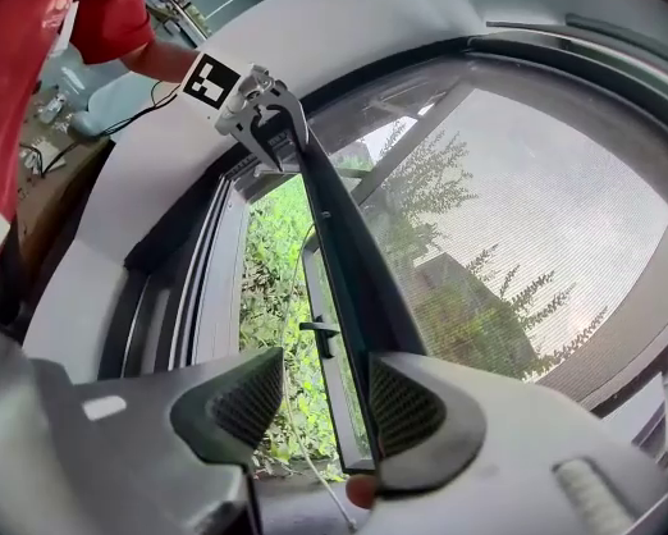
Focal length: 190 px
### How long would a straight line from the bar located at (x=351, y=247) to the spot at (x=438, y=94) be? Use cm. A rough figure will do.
approx. 57 centimeters

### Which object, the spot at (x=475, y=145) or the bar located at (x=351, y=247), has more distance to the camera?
the spot at (x=475, y=145)

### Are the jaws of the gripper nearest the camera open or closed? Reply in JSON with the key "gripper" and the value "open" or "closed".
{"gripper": "open"}

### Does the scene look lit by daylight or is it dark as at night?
Lit by daylight

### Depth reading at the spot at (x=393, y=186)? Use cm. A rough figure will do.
approx. 51 centimeters

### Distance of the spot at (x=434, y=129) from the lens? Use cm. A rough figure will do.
approx. 43 centimeters

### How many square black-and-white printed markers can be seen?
One

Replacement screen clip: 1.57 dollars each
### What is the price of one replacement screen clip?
1.57 dollars

